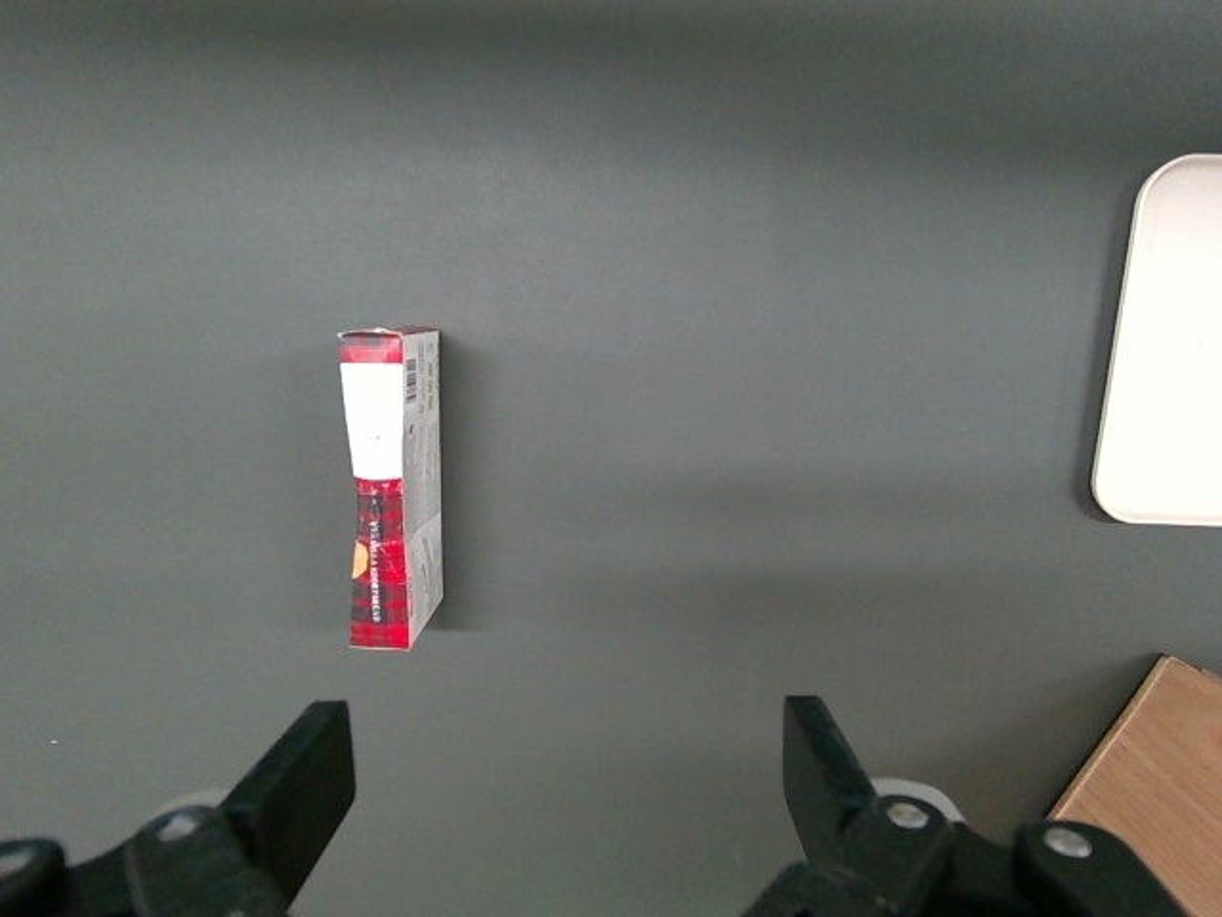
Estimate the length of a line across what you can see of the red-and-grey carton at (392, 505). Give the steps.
Actual span: about 20.3 cm
Edge pixels: (388, 329), (397, 650)
Apparent span = sqrt((397 - 388)^2 + (650 - 329)^2) = 321 px
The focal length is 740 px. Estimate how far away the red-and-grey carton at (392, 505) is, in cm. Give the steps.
Distance = focal length * actual span / apparent span = 740 * 20.3 / 321 = 46.8 cm
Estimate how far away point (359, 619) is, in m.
0.464
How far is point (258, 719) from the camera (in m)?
0.590
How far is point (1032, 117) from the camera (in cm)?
49.7
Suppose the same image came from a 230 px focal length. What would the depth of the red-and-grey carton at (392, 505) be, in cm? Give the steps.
Distance = focal length * actual span / apparent span = 230 * 20.3 / 321 = 14.5 cm
